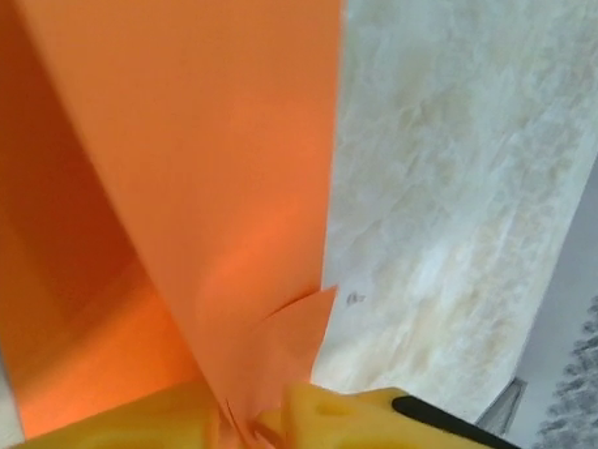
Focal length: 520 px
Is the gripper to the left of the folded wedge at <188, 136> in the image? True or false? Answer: false
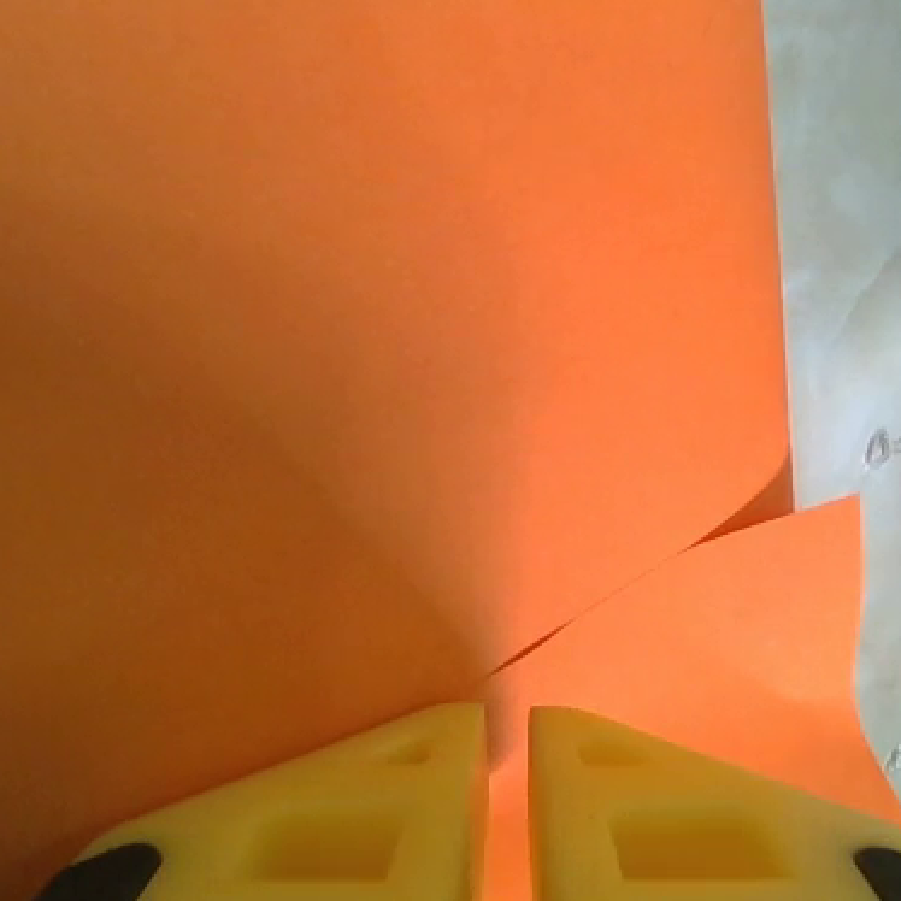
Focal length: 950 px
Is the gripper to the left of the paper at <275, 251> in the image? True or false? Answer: false
